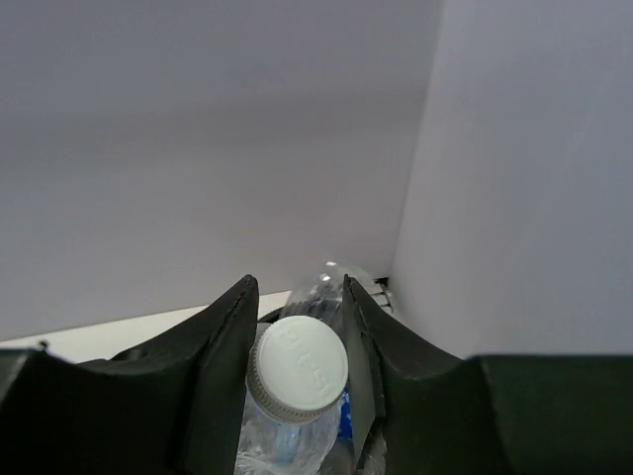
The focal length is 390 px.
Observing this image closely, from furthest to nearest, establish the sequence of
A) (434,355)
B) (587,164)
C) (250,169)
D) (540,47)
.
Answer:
(250,169)
(540,47)
(587,164)
(434,355)

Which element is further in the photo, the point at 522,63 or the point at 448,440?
the point at 522,63

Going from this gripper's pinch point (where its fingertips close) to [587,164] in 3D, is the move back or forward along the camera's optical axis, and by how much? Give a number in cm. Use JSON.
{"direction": "forward", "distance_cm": 15.0}

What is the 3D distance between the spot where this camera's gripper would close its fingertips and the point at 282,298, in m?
0.58

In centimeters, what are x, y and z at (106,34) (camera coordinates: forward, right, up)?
(39.5, -21.7, 21.6)

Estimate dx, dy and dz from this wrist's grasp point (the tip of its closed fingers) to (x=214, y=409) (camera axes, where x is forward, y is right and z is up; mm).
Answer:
(-60, -17, -22)

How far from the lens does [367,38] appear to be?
0.46 meters

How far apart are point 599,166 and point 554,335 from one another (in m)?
0.16

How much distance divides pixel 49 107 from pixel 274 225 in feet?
1.05

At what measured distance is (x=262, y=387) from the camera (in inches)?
3.97

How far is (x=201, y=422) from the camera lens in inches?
3.15

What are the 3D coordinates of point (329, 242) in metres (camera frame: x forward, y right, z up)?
(0.667, 0.022, 0.001)

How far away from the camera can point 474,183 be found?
44.6 cm

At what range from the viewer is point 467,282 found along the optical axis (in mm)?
498

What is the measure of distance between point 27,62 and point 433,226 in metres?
0.52

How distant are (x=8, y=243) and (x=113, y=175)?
0.19 meters

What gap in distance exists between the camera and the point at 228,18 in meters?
0.41

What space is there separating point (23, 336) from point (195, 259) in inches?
12.98

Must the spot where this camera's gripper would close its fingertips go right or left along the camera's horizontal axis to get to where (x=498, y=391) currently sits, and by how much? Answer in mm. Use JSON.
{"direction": "right", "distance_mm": 21}

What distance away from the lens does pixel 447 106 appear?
47.5 centimetres

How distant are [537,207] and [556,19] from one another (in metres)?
0.15

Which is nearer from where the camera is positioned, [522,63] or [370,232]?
[522,63]

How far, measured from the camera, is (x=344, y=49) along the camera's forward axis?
0.46m

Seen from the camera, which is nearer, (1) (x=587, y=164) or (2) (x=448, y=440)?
(2) (x=448, y=440)

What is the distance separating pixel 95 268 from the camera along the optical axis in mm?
589

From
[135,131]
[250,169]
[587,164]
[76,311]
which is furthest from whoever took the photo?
[76,311]

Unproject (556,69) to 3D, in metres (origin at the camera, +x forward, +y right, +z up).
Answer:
(0.313, 0.196, 0.142)
